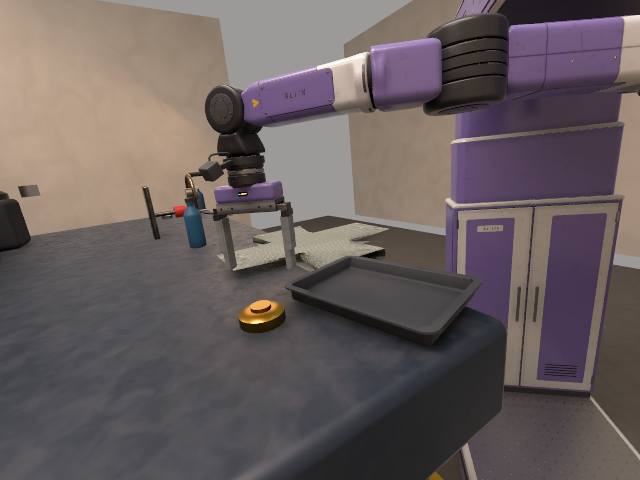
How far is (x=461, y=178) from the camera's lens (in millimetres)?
1034

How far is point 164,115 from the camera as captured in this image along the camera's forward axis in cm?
399.7

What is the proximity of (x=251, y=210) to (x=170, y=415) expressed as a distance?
310 mm

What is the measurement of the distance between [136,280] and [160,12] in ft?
14.506

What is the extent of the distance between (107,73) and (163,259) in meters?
3.826

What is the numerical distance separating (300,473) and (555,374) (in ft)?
4.094

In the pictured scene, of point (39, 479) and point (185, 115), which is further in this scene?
point (185, 115)

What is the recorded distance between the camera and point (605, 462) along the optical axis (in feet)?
2.971

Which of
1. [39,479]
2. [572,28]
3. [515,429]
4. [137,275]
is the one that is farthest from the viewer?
[515,429]

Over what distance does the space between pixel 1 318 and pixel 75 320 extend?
226 mm

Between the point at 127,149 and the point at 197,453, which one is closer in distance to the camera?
the point at 197,453

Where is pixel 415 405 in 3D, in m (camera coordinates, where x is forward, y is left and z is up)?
(0.397, -0.127, -0.220)

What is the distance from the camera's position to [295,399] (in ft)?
1.255

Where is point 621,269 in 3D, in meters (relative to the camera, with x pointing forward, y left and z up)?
(2.593, -2.610, -0.255)

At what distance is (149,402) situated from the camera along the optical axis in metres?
0.402

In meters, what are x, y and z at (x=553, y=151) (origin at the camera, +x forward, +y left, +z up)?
(0.950, -0.741, 0.281)

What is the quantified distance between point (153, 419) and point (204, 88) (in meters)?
4.702

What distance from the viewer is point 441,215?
14.898 ft

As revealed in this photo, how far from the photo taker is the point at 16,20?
3.156 m

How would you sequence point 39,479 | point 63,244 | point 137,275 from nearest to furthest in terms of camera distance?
point 39,479, point 137,275, point 63,244

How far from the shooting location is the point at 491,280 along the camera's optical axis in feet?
3.566

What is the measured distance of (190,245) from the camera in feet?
3.990
